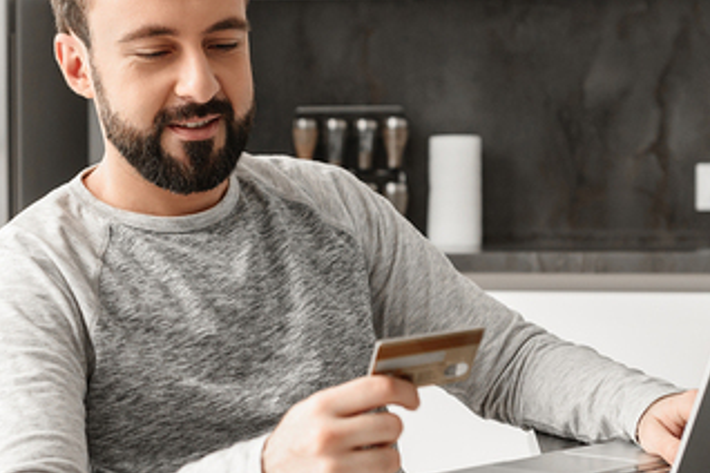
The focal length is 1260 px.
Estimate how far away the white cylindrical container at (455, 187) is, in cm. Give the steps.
Opposite edges: (455, 134), (454, 254)
Real size ≈ 27.4 cm
Size in the image = √((455 - 454)² + (254 - 134)²) = 120 px
Distance from the camera = focal length × real size / size in the image = 1260 × 27.4 / 120 = 287.7 cm
